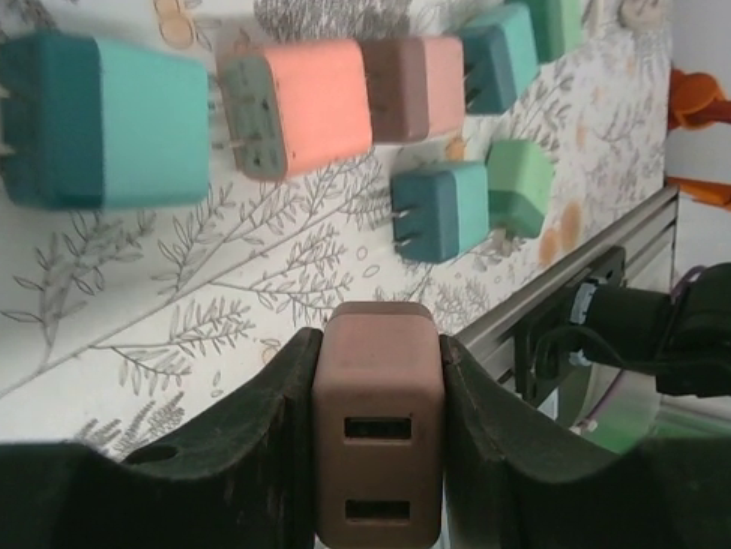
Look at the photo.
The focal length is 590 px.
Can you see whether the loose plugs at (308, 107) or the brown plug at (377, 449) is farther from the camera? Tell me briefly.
Looks like the loose plugs.
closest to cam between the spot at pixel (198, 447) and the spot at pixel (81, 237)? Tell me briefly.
Pretty sure it's the spot at pixel (198, 447).
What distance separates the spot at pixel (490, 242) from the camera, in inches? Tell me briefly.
Its depth is about 14 inches.
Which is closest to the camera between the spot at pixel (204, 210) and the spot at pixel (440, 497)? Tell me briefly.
The closer one is the spot at pixel (440, 497).
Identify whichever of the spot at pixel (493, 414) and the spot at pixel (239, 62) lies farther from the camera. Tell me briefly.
I think the spot at pixel (239, 62).
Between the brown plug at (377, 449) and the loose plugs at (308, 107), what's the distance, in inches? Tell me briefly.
Around 5 inches, point to point.
